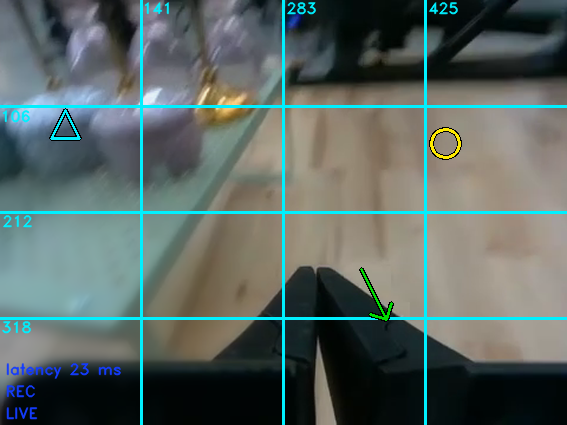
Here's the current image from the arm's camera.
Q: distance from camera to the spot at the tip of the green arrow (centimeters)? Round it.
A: Around 7 centimetres
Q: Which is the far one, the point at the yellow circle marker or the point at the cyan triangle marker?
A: The point at the yellow circle marker
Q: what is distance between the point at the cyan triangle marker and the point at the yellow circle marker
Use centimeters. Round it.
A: Around 42 centimetres
